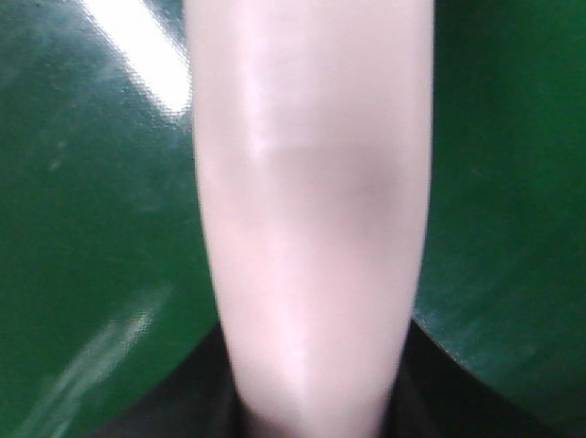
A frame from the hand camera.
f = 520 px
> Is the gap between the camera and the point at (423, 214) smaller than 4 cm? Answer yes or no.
No.
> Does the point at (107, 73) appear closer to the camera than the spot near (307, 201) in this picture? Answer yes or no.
No.
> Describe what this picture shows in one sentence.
A blurry, pale pinkish-white elongated object runs down the middle of the view in front of a shiny dark green surface, with dark shapes at the bottom edge.
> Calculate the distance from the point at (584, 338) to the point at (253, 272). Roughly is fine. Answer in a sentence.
The 3D distance between the point at (584, 338) and the point at (253, 272) comes to 15 cm.
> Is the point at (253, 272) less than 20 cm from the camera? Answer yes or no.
Yes.
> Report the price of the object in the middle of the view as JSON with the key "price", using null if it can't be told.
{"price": null}
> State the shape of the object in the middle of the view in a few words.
long, narrowing toward the bottom
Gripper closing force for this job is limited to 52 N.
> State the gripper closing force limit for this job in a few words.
52 N
